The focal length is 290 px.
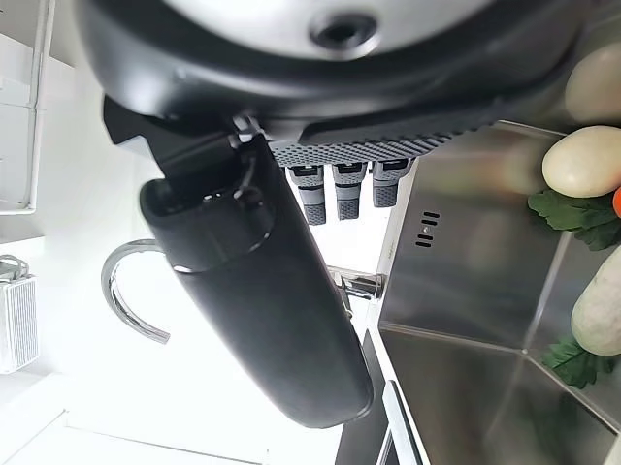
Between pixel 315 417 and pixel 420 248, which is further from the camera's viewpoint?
pixel 420 248

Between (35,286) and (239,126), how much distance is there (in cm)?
185.1

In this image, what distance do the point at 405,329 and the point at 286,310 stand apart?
35.6 centimetres

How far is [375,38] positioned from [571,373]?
37.4 centimetres

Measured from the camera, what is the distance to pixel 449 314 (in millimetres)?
374

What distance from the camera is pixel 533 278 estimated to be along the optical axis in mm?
350

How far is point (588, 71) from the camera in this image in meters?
0.203

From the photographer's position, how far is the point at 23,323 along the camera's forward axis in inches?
53.27

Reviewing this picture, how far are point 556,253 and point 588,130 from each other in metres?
0.141

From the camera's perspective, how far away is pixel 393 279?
374 millimetres

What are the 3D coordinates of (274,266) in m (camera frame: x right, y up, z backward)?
(-0.008, -0.006, -0.068)

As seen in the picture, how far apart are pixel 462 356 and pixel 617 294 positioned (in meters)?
0.169

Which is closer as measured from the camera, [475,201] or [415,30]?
[415,30]

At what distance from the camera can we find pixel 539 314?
358 mm

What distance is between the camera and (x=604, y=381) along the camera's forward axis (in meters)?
0.275

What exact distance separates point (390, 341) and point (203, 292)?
0.334 meters

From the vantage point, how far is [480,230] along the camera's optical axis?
1.137 ft

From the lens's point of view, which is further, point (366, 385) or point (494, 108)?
point (366, 385)

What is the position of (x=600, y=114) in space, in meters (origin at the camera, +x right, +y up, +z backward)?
(0.258, 0.113, -0.255)

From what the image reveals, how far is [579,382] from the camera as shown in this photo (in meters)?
0.283

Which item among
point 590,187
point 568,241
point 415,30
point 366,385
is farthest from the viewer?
point 568,241

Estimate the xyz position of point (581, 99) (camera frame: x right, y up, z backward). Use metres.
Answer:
(0.225, 0.118, -0.238)

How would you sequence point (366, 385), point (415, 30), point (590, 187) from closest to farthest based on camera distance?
point (415, 30)
point (366, 385)
point (590, 187)
